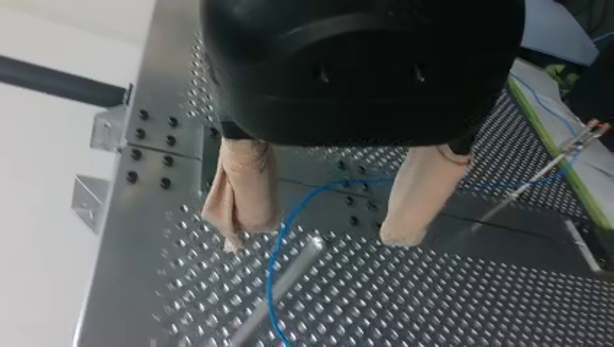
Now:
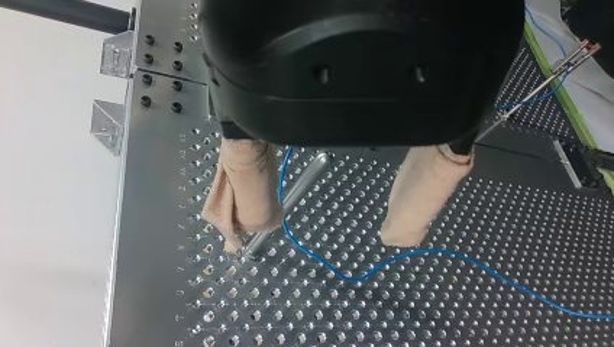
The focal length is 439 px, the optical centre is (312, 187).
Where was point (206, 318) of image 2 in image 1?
out of view
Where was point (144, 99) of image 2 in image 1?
[130, 174]
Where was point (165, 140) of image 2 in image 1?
[149, 218]
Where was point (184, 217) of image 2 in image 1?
[162, 305]
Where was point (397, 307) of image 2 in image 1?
out of view
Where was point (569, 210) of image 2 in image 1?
[589, 296]
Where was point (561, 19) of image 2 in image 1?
[561, 101]
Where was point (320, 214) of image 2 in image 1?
[317, 301]
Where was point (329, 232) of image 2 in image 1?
[326, 322]
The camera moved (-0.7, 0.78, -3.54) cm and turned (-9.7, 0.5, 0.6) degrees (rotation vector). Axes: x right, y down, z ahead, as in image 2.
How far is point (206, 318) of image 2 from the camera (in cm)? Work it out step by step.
Match in image 1: out of view, so can't triangulate
Estimated depth ~ 36.0 cm
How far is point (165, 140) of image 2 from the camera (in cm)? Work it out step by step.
Match in image 1: (149, 218)
Lens distortion: small
Without the rotation = (149, 218) rotated by (9.7, -0.5, -0.6) degrees = (144, 145)
Shift in x = 144 - 165 = -21 px
Pixels from centre = 144 - 312 = -168 px
Depth = (focal length * move right - pixels from centre * move ahead) / shift = (439 * (-0.7) - (-168) * (-3.54)) / (-21) = (-307.3 - 594.72) / (-21) = -902.02 / (-21) = 43.0 cm
